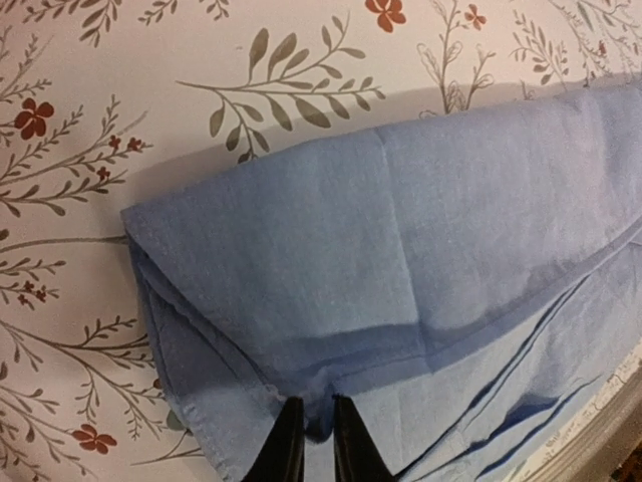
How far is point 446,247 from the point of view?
12.5cm

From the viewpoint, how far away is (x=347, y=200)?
10.6 cm

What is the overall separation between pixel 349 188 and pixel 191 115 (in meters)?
0.05

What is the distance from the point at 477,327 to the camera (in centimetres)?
13.9

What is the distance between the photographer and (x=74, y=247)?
3.63 inches

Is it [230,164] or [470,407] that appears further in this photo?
[470,407]

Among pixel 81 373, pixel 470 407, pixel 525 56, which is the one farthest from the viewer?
pixel 470 407

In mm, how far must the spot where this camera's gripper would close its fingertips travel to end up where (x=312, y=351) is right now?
24

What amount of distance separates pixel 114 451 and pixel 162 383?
0.05 meters

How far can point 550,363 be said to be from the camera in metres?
0.17

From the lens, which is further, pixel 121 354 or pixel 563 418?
pixel 563 418

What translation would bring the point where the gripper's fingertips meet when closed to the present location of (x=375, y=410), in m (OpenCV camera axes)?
(0.023, 0.017, 0.030)

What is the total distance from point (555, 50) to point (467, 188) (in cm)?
10.6

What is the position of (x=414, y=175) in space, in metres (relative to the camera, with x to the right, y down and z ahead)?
(0.033, -0.021, 0.112)

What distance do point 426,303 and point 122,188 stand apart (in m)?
0.12

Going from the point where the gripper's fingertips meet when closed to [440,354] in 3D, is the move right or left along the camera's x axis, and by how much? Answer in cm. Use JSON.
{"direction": "right", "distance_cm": 5.2}

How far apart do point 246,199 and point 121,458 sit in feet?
0.42

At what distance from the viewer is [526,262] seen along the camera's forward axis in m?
0.14

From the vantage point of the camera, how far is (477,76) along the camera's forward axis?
12.2 centimetres

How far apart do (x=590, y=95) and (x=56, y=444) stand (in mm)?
323

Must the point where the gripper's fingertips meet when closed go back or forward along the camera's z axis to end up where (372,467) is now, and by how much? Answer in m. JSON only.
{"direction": "back", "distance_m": 0.035}

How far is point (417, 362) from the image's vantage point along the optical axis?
0.13 m

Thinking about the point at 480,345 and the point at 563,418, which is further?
the point at 563,418

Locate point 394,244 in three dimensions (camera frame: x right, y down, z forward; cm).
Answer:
(2.6, 0.3, 11.4)

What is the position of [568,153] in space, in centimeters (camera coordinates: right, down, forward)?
(12.7, -4.2, 13.8)

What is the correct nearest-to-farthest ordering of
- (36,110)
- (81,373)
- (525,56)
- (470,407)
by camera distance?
(36,110)
(81,373)
(525,56)
(470,407)

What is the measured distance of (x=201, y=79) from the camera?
0.09m
